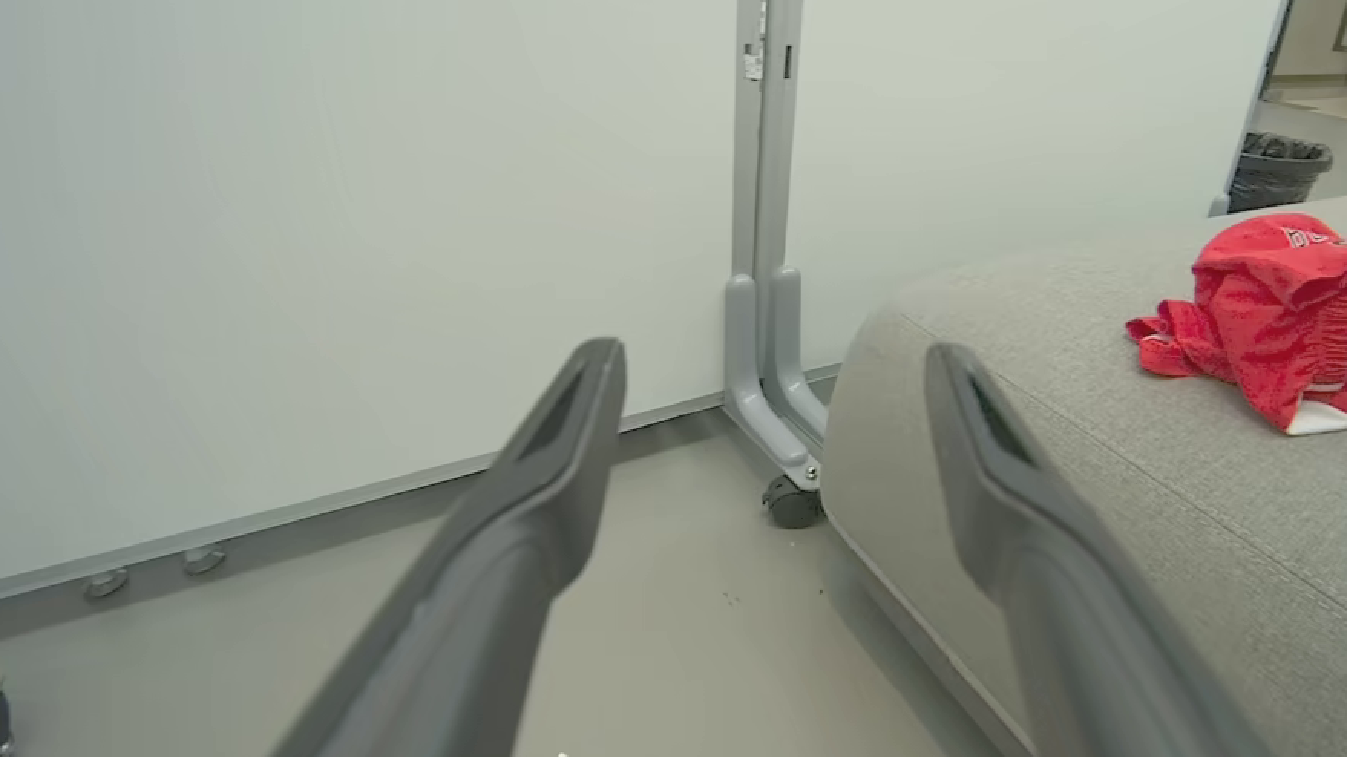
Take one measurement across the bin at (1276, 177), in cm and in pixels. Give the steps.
Real size ≈ 14.9 cm
Edges: (1234, 168), (1313, 186)
Size in the image = sqrt((1313 - 1234)^2 + (186 - 168)^2) = 81 px
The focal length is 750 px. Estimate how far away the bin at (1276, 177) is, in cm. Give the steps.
Depth = focal length * real size / size in the image = 750 * 14.9 / 81 = 138.0 cm
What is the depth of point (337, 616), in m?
0.706
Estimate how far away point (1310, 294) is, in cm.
41.1
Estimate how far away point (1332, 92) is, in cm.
385.7
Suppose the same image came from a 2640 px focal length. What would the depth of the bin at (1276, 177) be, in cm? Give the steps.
Depth = focal length * real size / size in the image = 2640 * 14.9 / 81 = 485.6 cm
